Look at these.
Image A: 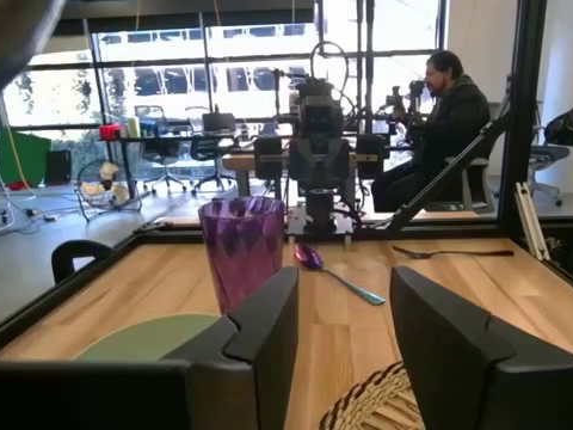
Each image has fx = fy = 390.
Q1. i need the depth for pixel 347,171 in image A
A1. approx. 0.57 metres

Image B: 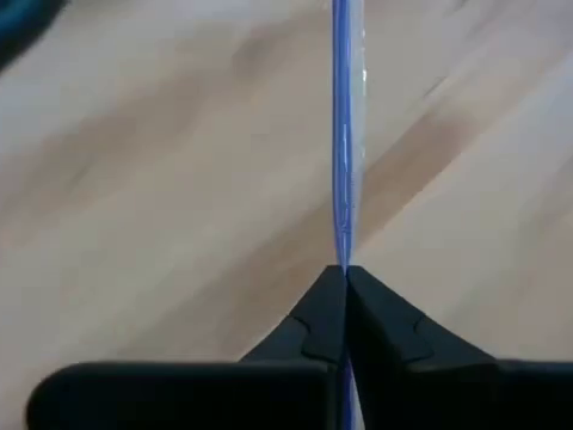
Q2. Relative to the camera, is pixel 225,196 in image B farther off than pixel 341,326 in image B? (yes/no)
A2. yes

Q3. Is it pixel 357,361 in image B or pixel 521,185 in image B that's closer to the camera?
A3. pixel 357,361 in image B

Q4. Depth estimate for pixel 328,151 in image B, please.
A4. approx. 0.19 metres

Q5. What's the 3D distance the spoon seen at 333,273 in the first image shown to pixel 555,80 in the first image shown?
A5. approx. 4.23 metres

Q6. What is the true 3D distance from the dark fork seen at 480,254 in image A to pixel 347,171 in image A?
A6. approx. 0.29 metres

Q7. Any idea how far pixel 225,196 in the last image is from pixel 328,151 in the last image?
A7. approx. 0.06 metres

